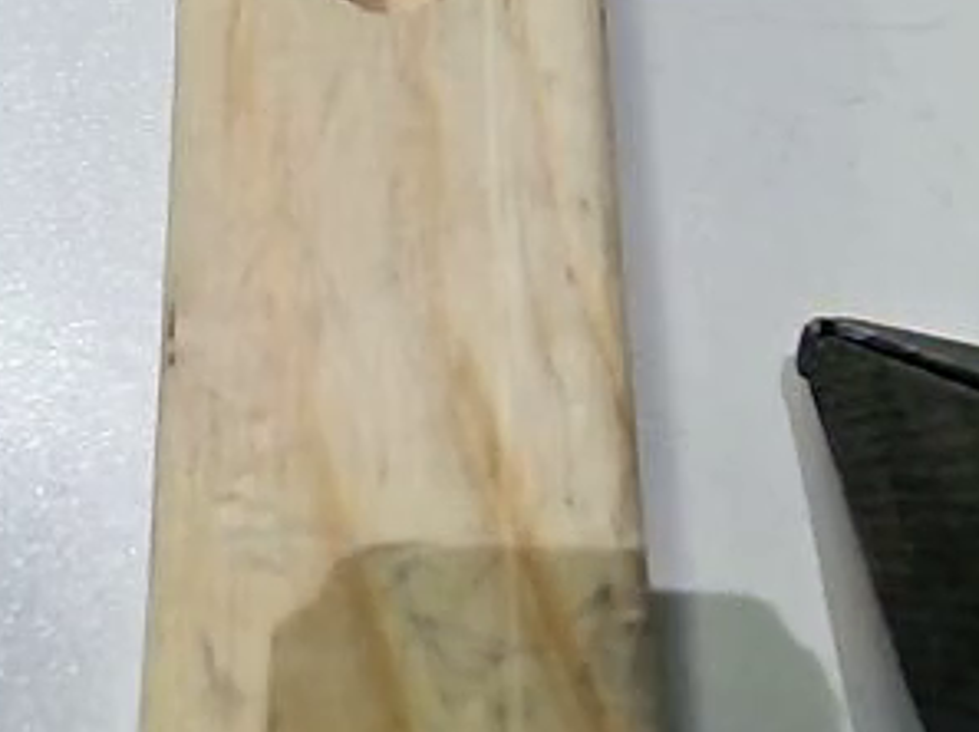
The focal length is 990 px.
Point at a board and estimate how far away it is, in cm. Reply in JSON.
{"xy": [397, 720], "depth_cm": 6.9}
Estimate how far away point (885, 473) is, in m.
0.08
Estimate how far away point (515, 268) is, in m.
0.08
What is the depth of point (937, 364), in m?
0.07
